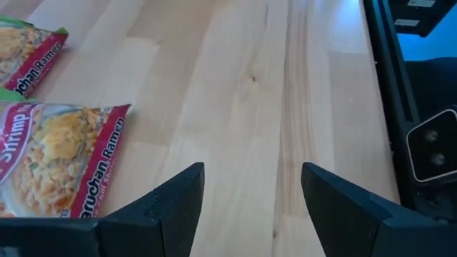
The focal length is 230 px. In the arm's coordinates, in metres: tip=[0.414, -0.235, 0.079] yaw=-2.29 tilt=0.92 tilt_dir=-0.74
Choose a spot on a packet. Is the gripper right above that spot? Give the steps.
Packet: pixel (31, 45)
Where the gripper would land: (240, 214)
Gap right in the picture ≈ -0.210 m
Gap up in the picture ≈ 0.153 m
Picture right, in the arm's axes = (cos(yaw), sin(yaw)) = (cos(-2.29), sin(-2.29)) = (-0.659, -0.752)
Picture up, in the arm's axes = (-sin(yaw), cos(yaw)) = (0.752, -0.659)
Move = gap right * picture right + gap up * picture up = -0.210 * (-0.659, -0.752) + 0.153 * (0.752, -0.659) = (0.253, 0.057) m
New position = tip + move = (0.414, -0.235) + (0.253, 0.057) = (0.667, -0.178) m
Length of the move = sqrt(0.253^2 + 0.057^2) = 0.259 m
Lined up (within 0.02 m)? 0.259 >= 0.02, so no
